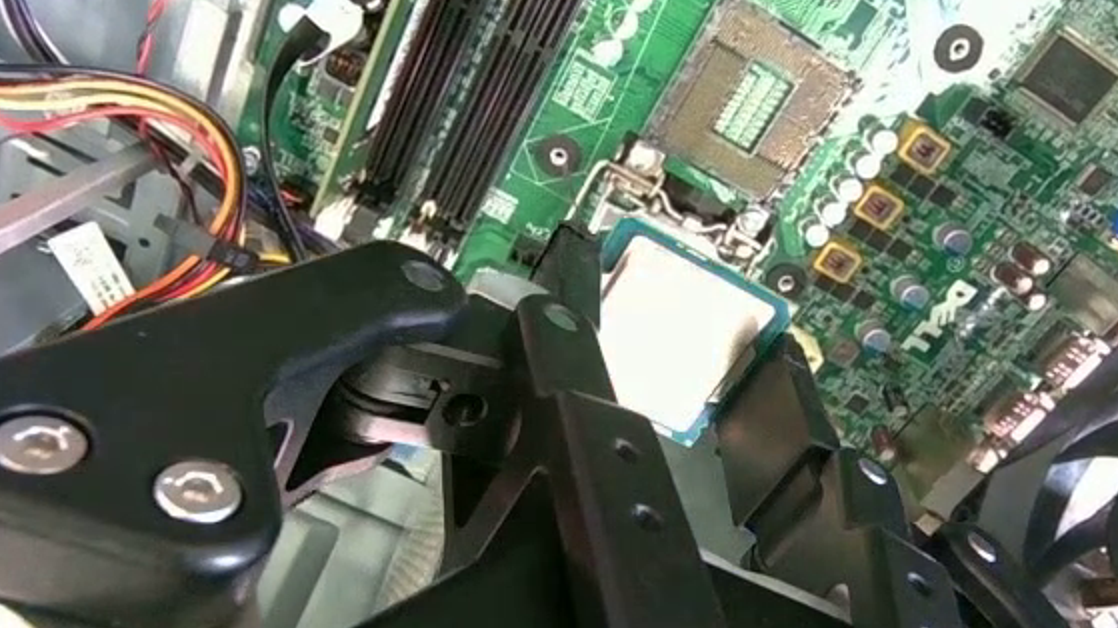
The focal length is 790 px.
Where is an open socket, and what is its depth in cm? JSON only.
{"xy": [747, 95], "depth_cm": 20.5}
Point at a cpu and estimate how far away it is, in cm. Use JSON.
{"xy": [673, 315], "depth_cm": 14.7}
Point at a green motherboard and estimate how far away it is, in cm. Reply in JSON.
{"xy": [1007, 161], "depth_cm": 21.3}
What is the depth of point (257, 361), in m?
0.080
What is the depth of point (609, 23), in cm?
19.9
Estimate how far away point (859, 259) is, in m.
0.221
